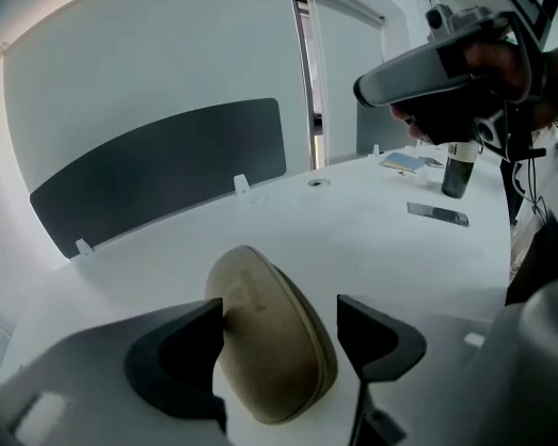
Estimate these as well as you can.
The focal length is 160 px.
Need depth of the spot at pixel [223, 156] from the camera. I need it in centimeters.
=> Around 40.8 centimeters.
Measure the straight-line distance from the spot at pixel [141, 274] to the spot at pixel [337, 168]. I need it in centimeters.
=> About 65.9 centimeters apart.
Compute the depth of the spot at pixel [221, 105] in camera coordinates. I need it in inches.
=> About 13.5 inches from the camera.
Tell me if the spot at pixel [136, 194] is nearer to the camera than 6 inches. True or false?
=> False.
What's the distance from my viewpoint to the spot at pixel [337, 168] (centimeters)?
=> That's 57.2 centimeters.
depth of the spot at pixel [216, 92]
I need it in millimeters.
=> Around 459 millimeters.
